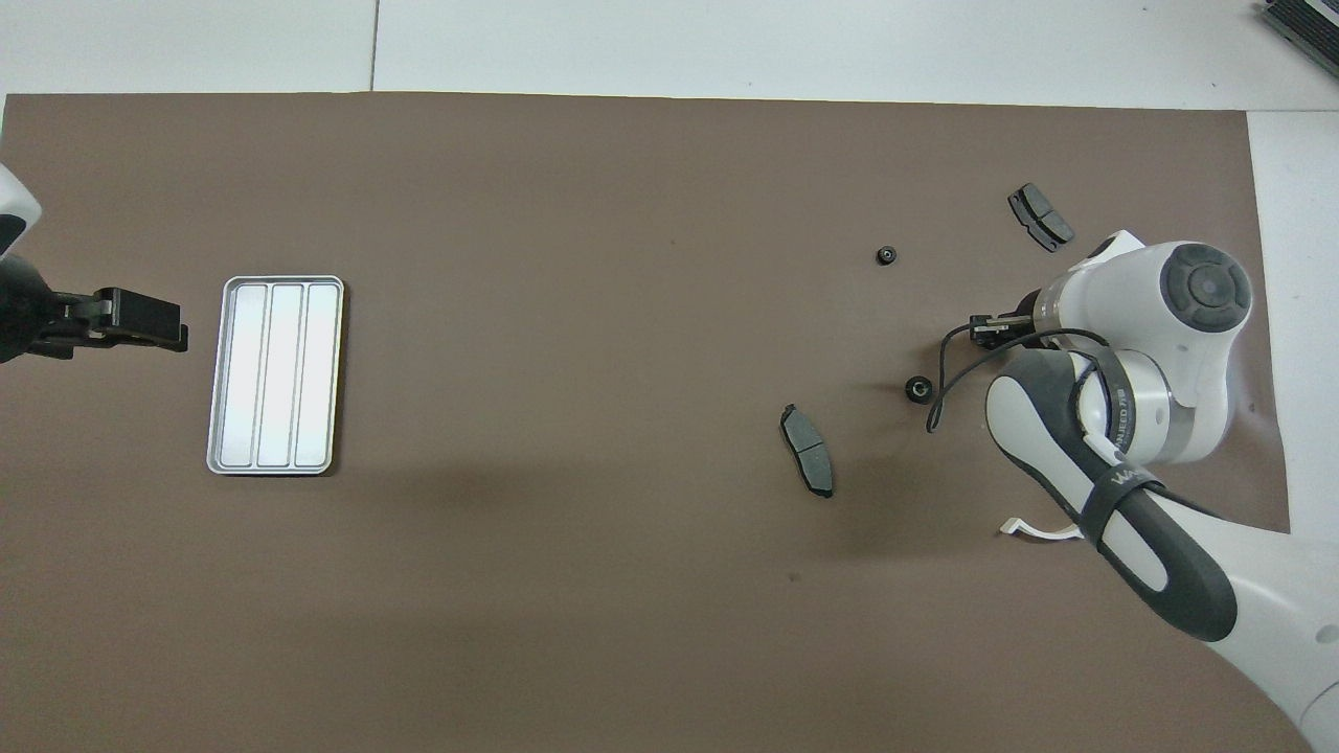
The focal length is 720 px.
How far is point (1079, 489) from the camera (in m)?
0.525
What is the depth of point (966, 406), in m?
0.881
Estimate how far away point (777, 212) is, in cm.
91.1
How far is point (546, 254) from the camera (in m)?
0.900
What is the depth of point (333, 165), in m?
0.917
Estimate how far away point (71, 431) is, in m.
0.859
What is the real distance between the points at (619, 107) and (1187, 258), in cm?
65.5
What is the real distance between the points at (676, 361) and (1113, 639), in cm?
61.4
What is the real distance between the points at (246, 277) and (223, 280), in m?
0.030
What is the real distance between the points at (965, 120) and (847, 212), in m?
0.198
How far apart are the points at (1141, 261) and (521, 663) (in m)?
0.738
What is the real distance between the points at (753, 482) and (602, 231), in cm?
36.3
